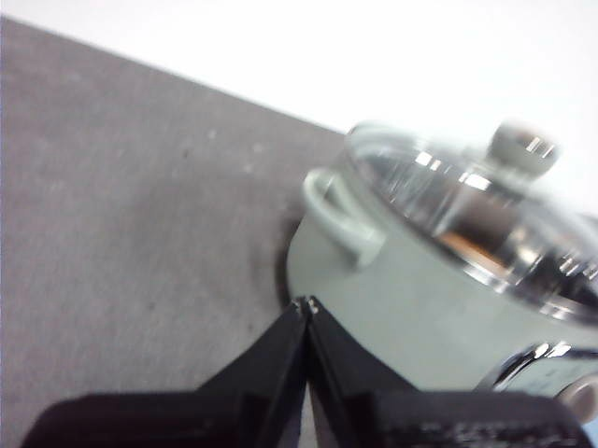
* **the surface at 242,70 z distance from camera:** 746 mm
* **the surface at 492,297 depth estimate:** 230 mm
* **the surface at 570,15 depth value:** 744 mm
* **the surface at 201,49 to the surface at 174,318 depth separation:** 409 mm
